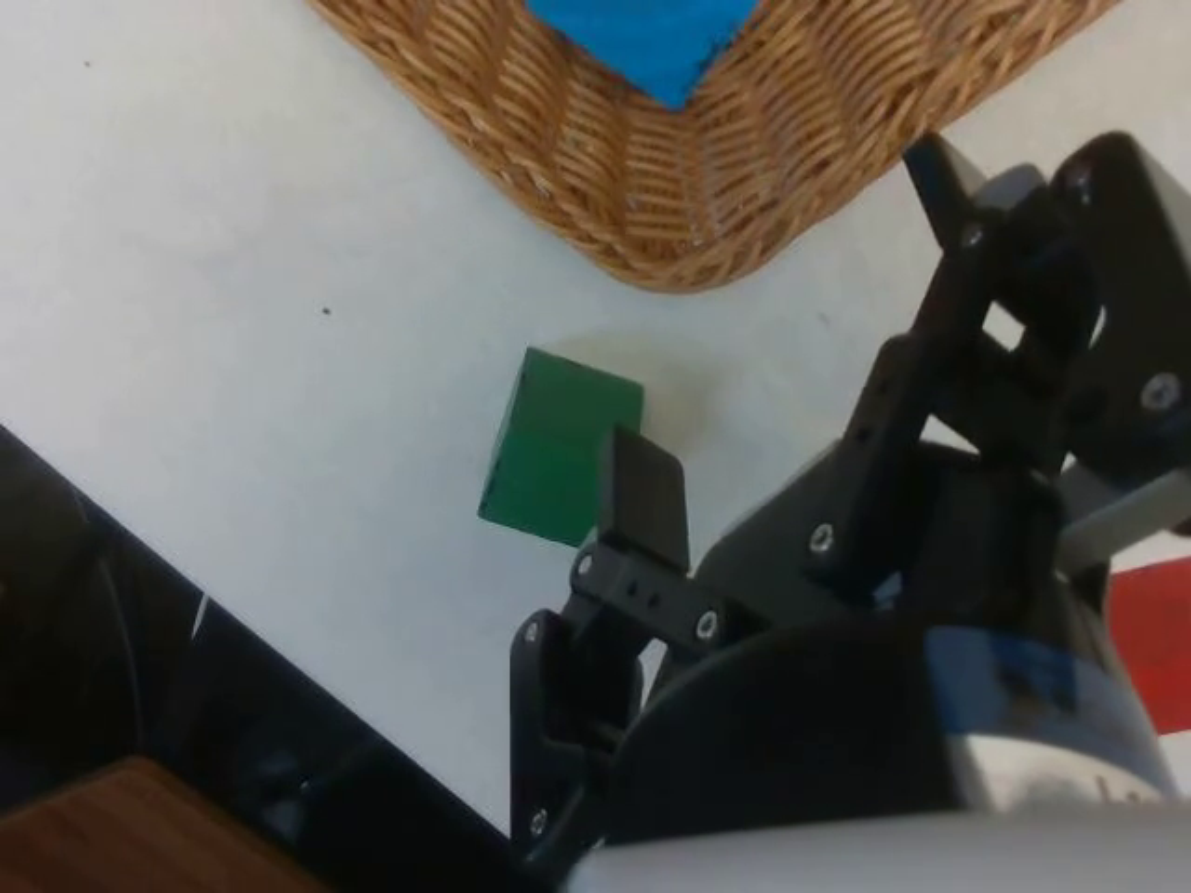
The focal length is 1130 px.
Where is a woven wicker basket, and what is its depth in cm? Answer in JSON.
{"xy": [680, 199], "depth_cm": 35.1}
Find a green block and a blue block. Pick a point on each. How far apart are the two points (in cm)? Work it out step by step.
Green block: pixel (564, 408), depth ≈ 41.8 cm
Blue block: pixel (659, 41), depth ≈ 28.9 cm
Offset in the image plane ≈ 9.1 cm
Depth offset = 41.8 - 28.9 = 12.9 cm
Distance = sqrt(offset in the image plane^2 + depth offset^2) = sqrt(9.1^2 + 12.9^2) = 15.8 cm
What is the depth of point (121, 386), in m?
0.470
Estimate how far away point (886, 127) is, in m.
0.306
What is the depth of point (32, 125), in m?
0.397
